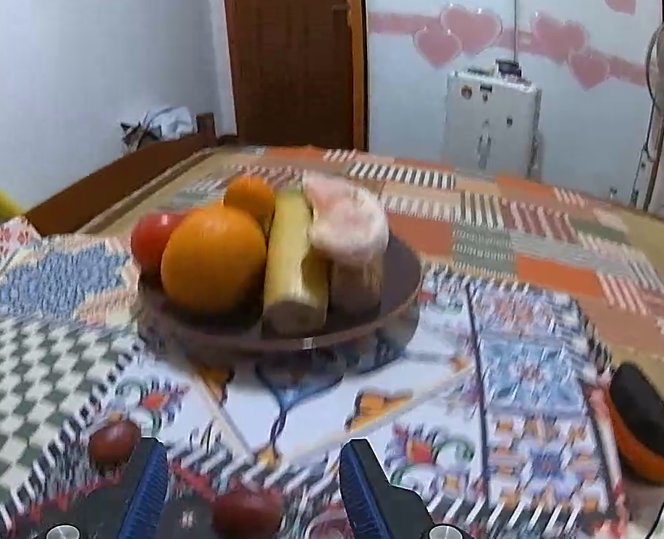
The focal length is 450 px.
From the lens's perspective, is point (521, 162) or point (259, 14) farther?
point (259, 14)

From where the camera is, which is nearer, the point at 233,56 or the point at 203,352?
the point at 203,352

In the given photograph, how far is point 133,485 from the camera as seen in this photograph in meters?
0.081

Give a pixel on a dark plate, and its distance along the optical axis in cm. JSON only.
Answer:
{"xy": [401, 298], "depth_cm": 27.5}

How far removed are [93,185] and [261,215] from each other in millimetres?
821

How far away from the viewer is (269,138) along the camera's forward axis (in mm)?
2921

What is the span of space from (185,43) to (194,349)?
2603mm

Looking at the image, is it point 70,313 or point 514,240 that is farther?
point 514,240

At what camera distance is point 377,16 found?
190.0 cm

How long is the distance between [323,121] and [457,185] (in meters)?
1.783

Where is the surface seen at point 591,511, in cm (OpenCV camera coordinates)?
(13.2, 10.6, 16.6)

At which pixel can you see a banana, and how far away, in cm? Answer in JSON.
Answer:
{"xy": [296, 276], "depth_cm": 24.8}

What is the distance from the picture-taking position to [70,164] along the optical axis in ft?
5.166

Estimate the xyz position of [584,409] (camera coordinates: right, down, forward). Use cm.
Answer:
(15.4, 7.3, 22.6)

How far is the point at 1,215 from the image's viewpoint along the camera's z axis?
1233 millimetres

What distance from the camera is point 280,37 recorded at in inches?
100.94

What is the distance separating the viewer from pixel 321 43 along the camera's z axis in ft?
8.291

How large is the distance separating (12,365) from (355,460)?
26.0 cm

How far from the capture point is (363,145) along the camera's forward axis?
7.227 feet
